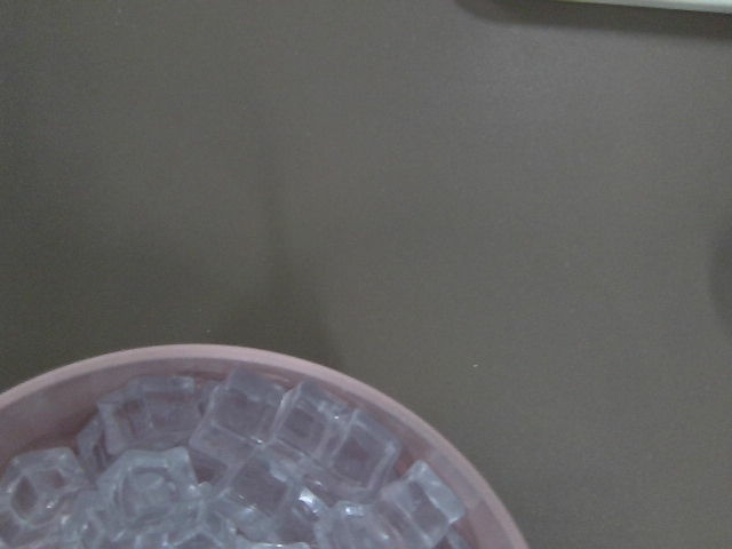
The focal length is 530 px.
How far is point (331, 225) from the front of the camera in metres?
0.242

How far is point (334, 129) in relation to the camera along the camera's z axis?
0.245 metres

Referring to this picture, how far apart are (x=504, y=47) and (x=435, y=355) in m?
0.150

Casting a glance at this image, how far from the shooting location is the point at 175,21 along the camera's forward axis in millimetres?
241

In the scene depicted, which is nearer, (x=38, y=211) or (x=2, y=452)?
(x=2, y=452)

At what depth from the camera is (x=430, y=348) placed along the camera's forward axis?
0.797 ft

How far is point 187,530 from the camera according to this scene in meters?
0.171

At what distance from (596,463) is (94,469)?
210 mm

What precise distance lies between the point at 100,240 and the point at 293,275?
3.36 inches

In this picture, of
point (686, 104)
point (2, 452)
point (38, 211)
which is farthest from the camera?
point (686, 104)

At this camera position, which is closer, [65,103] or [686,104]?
[65,103]

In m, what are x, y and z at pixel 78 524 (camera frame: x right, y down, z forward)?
(-0.090, 0.077, 0.166)

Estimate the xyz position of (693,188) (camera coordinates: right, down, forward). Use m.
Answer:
(0.159, -0.044, 0.259)

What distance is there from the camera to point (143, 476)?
0.553 feet

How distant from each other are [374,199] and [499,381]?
0.333 feet

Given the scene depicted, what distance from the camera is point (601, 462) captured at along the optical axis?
247 millimetres

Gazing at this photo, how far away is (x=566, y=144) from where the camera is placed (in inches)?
10.01

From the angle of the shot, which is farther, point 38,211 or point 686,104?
point 686,104

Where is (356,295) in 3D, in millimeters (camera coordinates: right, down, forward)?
(-5, 8, 241)

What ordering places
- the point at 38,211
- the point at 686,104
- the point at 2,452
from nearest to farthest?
1. the point at 2,452
2. the point at 38,211
3. the point at 686,104

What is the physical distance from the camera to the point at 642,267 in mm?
254

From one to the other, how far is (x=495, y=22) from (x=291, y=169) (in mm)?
122

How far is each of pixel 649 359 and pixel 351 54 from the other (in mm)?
201
